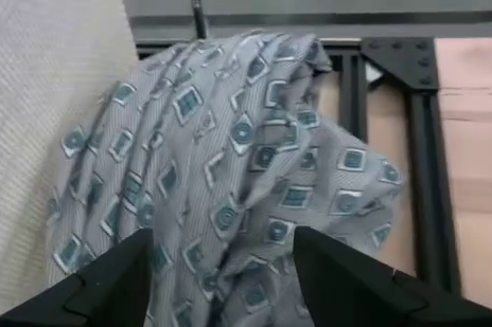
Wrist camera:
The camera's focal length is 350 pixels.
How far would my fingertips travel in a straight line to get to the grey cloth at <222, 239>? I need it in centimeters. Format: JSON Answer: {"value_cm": 7.1}
